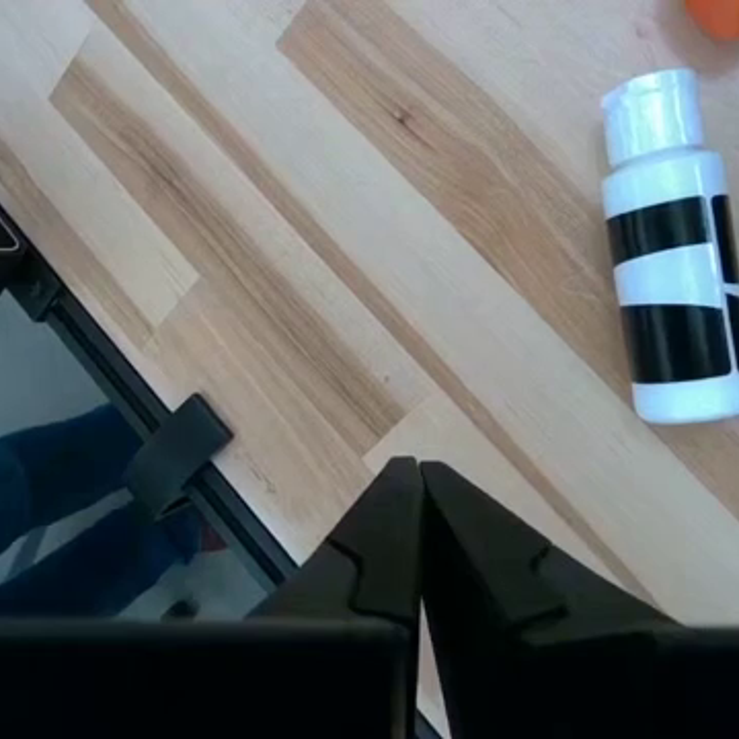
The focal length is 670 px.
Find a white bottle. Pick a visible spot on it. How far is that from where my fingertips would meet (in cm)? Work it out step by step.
Where the fingertips would meet: at (422, 486), depth ≈ 10.9 cm
White bottle: at (678, 245), depth ≈ 18.3 cm
Forward = object depth - fingertip depth = 18.3 - 10.9 = 7.4 cm
Right of the fingertips ≈ 7.8 cm
Down from the fingertips ≈ -5.4 cm
Distance = √(forward² + right² + down²) = √(7.4² + 7.8² + (-5.4)²) = 12.0 cm
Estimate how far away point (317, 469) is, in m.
0.270
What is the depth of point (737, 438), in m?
0.213
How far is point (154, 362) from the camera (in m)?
0.292
